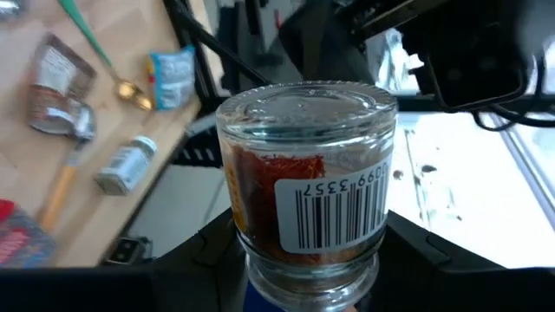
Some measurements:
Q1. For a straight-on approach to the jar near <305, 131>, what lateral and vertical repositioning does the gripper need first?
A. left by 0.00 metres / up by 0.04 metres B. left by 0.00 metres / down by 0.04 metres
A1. A. left by 0.00 metres / up by 0.04 metres

